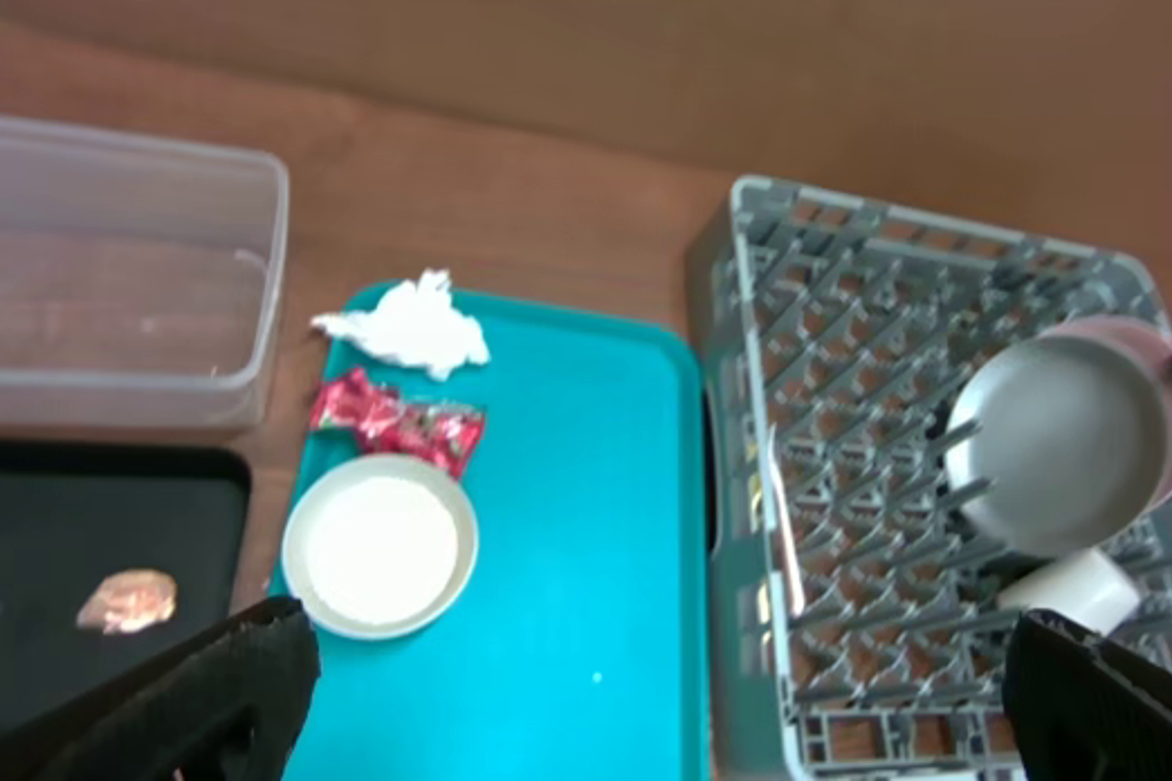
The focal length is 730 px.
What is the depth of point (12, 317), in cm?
50.6
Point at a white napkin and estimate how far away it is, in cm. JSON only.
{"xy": [414, 333], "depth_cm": 56.0}
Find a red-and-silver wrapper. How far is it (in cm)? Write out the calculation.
Pixel: (432, 432)
Edge pixels: (320, 396), (473, 448)
Apparent size = √((473 − 320)² + (448 − 396)²) = 162 px
True size ≈ 11.3 cm
Depth = focal length × true size / apparent size = 730 × 11.3 / 162 = 50.9 cm
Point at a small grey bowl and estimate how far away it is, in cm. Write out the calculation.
Pixel: (403, 467)
Edge pixels: (316, 483), (443, 610)
Apparent size = √((443 − 316)² + (610 − 483)²) = 180 px
True size ≈ 12.0 cm
Depth = focal length × true size / apparent size = 730 × 12.0 / 180 = 48.7 cm
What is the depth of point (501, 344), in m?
0.62
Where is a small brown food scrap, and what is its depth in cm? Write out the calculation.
Pixel: (133, 600)
Edge pixels: (126, 571), (126, 634)
Apparent size = 634 − 571 = 63 px
True size ≈ 3.8 cm
Depth = focal length × true size / apparent size = 730 × 3.8 / 63 = 44.0 cm
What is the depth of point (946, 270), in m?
0.78
